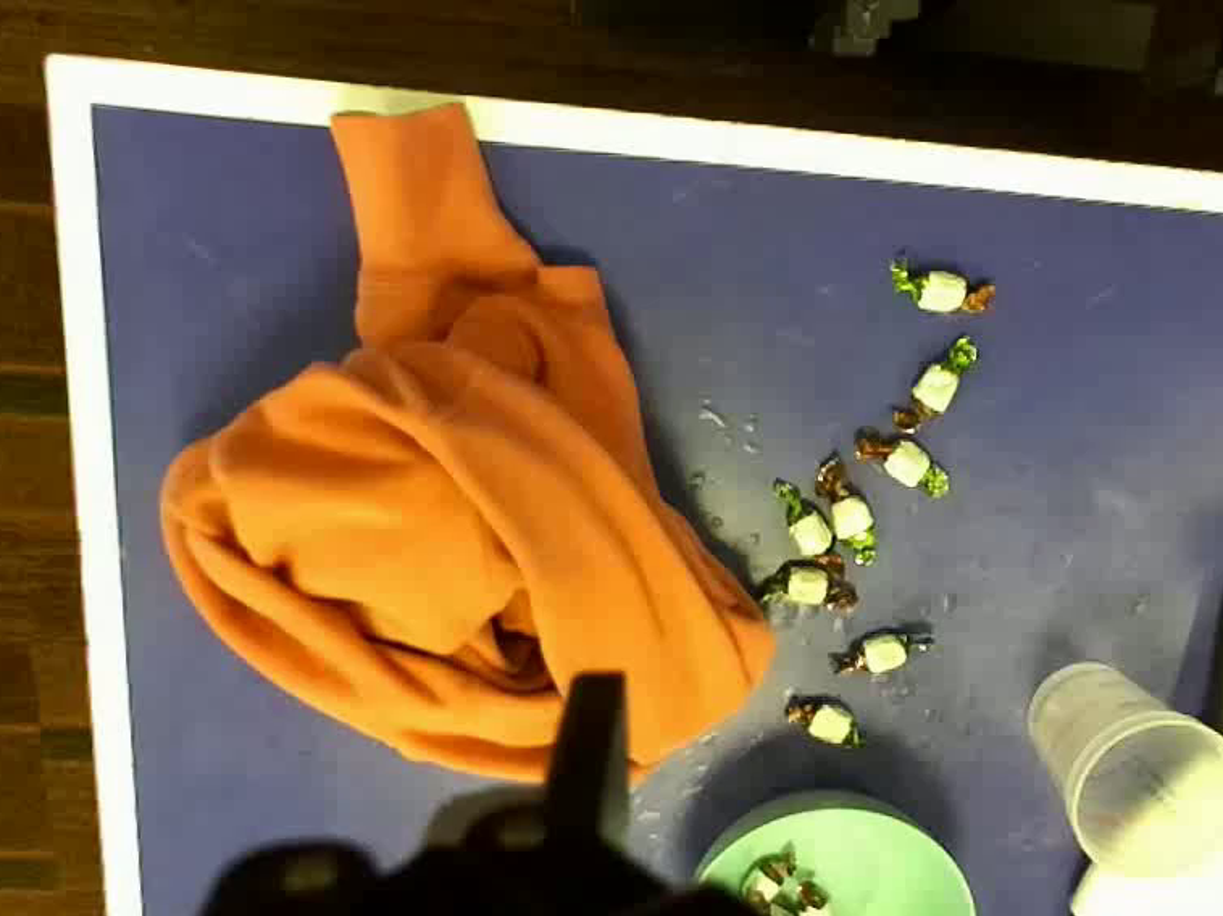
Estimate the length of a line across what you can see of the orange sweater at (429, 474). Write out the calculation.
Real size: about 23.8 cm
Edge pixels: (187, 592), (632, 377)
Size in pixels = sqrt((632 - 187)^2 + (592 - 377)^2) = 494 px
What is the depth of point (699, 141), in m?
0.605
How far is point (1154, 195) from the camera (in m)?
0.628
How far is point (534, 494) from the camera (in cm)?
50.2
